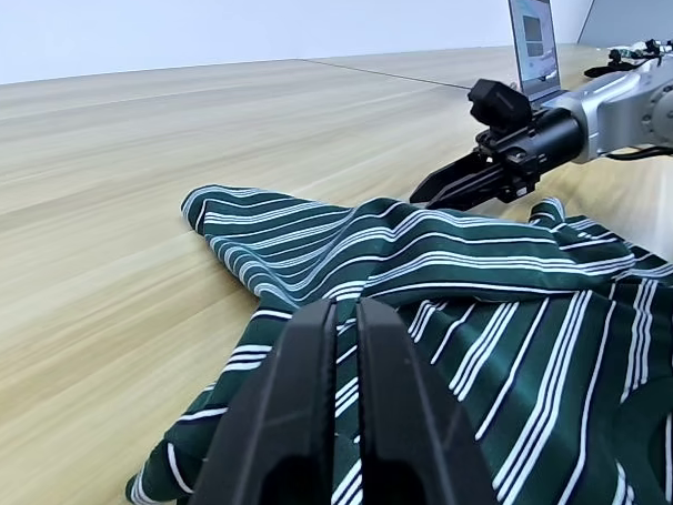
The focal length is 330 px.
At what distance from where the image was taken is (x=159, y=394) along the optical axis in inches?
6.36

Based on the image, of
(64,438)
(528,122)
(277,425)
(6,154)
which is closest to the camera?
(277,425)

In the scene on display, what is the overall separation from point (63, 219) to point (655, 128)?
485mm

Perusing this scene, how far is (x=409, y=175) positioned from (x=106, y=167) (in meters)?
0.330

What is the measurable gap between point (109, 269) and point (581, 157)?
390mm

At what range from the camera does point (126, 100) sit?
549 millimetres

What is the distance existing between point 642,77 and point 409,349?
1.144ft

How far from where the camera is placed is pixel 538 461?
135mm

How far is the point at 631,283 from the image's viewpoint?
22.9 cm

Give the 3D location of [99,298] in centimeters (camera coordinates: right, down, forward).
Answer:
(-14.9, 2.9, 21.0)

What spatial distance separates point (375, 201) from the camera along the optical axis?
9.55 inches

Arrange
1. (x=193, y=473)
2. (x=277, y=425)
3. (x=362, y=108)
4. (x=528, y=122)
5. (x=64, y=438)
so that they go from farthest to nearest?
(x=362, y=108) → (x=528, y=122) → (x=64, y=438) → (x=193, y=473) → (x=277, y=425)

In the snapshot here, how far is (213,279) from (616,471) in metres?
0.236

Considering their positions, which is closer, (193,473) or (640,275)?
(193,473)

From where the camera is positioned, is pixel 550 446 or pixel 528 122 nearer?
pixel 550 446

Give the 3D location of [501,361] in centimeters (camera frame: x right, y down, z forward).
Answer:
(8.7, 5.7, 17.4)

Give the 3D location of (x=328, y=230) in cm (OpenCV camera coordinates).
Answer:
(-0.7, -1.8, 27.5)

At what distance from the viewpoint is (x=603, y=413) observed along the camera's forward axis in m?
0.157

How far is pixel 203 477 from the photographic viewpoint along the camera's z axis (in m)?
0.048

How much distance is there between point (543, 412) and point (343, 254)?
13.2 cm

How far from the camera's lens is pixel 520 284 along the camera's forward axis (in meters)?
0.211

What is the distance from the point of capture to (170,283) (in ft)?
0.743

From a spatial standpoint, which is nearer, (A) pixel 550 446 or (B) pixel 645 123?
(A) pixel 550 446
